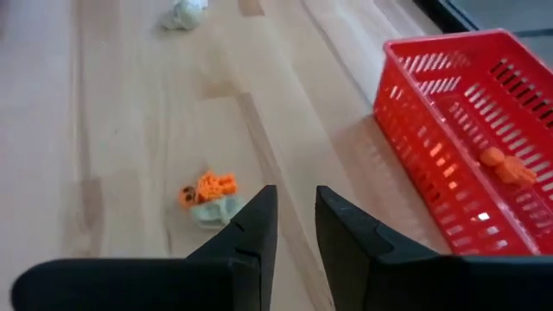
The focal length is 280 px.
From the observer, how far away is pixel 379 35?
0.285 m

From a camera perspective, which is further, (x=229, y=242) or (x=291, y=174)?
(x=291, y=174)

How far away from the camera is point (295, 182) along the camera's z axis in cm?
18.6

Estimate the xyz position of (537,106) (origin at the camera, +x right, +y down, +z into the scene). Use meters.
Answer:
(0.185, -0.033, 0.197)

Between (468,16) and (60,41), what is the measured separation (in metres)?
0.385

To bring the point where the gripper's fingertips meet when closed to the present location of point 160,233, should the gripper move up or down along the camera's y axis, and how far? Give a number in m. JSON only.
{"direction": "down", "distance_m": 0.027}

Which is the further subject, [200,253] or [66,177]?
[66,177]

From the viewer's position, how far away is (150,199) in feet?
0.551

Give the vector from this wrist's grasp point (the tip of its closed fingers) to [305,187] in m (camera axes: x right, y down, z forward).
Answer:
(0.009, 0.004, 0.075)

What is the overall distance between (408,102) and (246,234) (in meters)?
0.151

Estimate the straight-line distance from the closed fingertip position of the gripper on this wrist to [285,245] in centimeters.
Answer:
6.5

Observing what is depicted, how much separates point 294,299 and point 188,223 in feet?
0.236

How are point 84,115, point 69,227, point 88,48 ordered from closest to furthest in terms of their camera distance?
point 69,227 → point 84,115 → point 88,48

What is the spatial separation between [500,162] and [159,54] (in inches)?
10.77

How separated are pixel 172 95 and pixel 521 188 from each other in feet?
0.861

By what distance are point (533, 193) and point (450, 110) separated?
0.083 m

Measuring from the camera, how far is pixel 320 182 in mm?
188

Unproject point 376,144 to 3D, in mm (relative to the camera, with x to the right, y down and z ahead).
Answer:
(76, -6, 211)

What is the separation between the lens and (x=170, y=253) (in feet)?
0.503

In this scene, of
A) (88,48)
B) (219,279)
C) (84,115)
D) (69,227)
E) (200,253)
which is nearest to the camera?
(219,279)

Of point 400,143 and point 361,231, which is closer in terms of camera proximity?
point 361,231

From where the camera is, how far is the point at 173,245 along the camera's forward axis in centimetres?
15.6

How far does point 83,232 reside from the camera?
0.503 feet

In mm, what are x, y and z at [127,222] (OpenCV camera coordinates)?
(-83, 39, 159)

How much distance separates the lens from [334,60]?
0.256 metres

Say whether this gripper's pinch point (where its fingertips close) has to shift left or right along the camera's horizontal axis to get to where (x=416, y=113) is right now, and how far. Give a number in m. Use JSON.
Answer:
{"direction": "right", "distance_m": 0.076}

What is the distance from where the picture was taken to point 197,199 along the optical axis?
162mm
